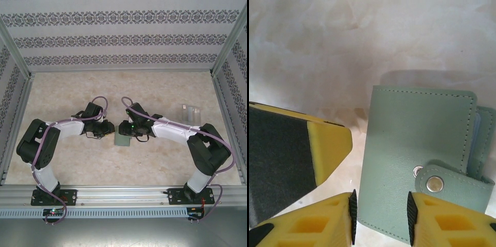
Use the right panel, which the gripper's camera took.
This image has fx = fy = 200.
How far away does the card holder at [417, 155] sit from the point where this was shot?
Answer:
Approximately 12.6 cm.
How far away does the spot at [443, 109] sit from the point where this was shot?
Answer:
Approximately 11.7 cm.
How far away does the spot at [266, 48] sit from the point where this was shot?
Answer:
Approximately 22.5 cm.
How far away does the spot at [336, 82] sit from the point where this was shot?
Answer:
Approximately 17.8 cm.
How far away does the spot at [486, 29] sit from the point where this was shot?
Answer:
Approximately 11.8 cm.
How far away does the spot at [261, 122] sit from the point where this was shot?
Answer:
Approximately 9.3 cm.
